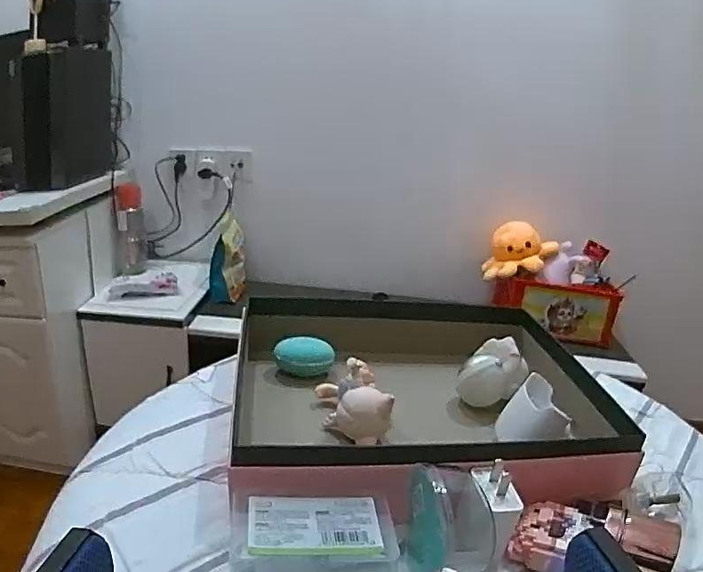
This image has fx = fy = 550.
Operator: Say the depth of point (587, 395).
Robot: About 16.0 in.
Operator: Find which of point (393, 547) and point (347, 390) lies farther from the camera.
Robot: Point (347, 390).
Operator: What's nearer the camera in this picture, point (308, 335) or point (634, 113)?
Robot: Point (308, 335).
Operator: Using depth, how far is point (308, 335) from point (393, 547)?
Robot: About 10.7 in.
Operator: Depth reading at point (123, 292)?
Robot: About 52.6 in.
